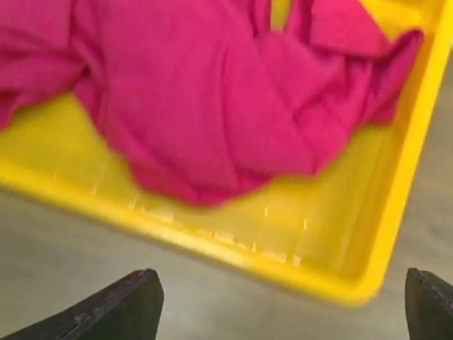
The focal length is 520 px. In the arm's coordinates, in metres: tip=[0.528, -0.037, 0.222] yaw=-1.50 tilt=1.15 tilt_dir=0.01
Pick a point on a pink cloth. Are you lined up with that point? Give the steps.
Pink cloth: pixel (131, 6)
Spot straight below the gripper: (254, 324)
Error right in the picture ~ -0.080 m
Error up in the picture ~ 0.185 m
Picture right, in the arm's axes = (cos(yaw), sin(yaw)) = (cos(-1.50), sin(-1.50)) = (0.071, -0.997)
Picture up, in the arm's axes = (-sin(yaw), cos(yaw)) = (0.997, 0.071)
Move = error right * picture right + error up * picture up = -0.080 * (0.071, -0.997) + 0.185 * (0.997, 0.071) = (0.179, 0.093) m
Target = tip + move = (0.528, -0.037) + (0.179, 0.093) = (0.707, 0.056) m
Length of the move = sqrt(0.179**2 + 0.093**2) = 0.202 m
Lined up (within 0.02 m)? 0.202 >= 0.02, so no
